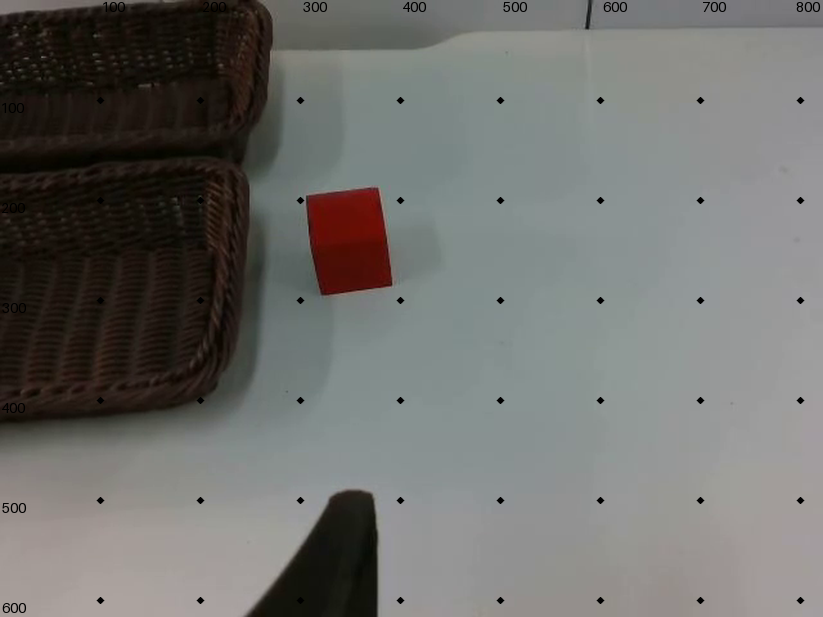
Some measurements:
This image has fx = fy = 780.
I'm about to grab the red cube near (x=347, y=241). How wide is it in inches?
1.9
